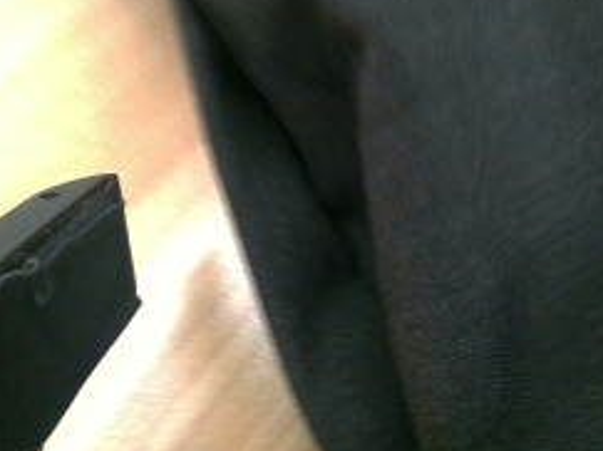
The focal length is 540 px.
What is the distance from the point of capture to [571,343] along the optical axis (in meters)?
0.09

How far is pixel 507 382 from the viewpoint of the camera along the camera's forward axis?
0.291 ft

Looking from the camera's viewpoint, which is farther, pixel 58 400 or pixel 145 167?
pixel 145 167

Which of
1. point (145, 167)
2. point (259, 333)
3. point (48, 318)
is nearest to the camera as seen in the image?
point (48, 318)

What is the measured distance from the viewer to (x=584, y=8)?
0.10m

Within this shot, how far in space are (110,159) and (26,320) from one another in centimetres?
6.5

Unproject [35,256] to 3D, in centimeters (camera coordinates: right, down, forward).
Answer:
(-3.4, 0.4, 7.4)

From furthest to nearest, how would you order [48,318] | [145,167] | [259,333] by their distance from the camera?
[145,167]
[259,333]
[48,318]

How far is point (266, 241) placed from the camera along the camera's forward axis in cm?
9.9

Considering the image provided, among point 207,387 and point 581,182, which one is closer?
point 581,182

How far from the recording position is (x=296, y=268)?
0.326 feet

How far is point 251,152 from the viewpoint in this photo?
0.10 meters

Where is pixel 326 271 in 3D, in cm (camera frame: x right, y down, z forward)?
(0.5, 0.8, 10.1)

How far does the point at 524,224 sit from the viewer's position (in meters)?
0.09

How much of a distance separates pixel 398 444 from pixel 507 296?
3.2 centimetres

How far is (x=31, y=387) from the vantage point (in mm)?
73

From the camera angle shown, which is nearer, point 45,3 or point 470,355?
point 470,355

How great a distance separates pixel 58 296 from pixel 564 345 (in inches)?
3.11

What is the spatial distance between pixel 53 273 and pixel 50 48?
0.282ft

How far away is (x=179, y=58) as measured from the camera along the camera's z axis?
0.404 feet

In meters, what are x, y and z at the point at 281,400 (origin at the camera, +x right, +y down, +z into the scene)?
(-0.003, 0.030, 0.095)
